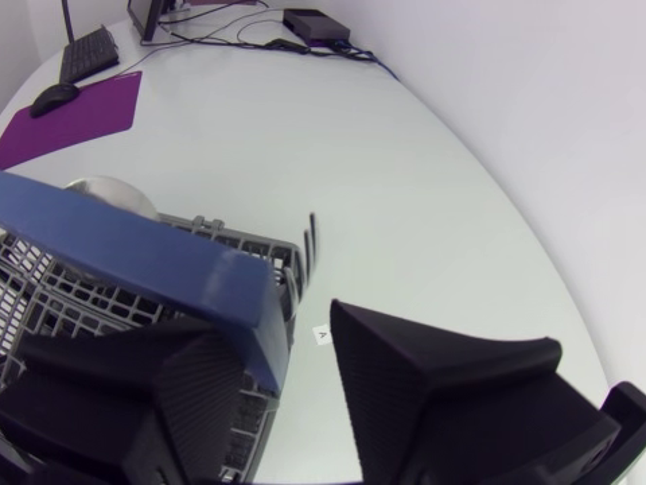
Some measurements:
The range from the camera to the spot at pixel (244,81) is 51 centimeters.
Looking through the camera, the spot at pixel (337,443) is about 22 centimeters away.
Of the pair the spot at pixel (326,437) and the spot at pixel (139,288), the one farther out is the spot at pixel (326,437).
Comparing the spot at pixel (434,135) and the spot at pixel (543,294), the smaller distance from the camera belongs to the spot at pixel (543,294).
